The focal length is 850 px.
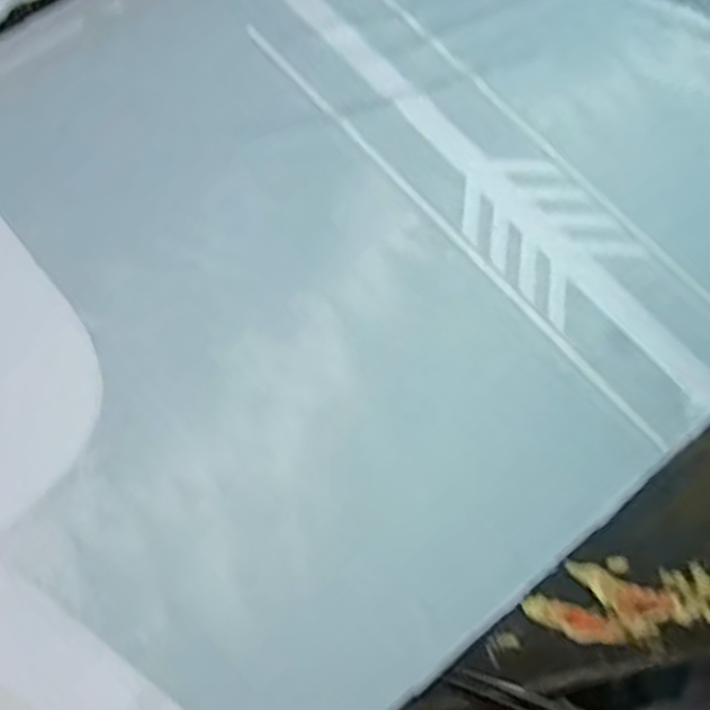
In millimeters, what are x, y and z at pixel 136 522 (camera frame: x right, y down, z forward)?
(-142, 108, 537)

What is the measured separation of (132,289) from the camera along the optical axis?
1.904ft

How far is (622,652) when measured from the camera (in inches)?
22.14

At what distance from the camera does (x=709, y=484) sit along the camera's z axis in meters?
0.608

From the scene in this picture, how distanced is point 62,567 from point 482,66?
48.5 cm

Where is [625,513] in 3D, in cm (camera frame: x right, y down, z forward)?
(16.9, 10.2, 59.1)

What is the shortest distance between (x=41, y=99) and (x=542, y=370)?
41.6 cm

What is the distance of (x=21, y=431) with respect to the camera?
541 millimetres

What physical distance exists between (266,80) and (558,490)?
0.366 metres

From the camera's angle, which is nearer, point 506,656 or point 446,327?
point 506,656

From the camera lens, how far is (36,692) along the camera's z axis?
0.495m

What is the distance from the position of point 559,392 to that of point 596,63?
10.75 inches

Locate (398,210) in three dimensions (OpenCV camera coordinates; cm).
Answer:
(2.9, -10.5, 63.2)

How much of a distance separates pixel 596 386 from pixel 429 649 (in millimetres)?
211

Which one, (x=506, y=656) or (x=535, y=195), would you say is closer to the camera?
(x=506, y=656)

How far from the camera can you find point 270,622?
0.535 m

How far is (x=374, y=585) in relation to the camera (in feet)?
1.808

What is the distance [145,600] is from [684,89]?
55.6 cm

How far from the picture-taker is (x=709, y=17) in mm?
728

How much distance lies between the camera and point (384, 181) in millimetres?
638
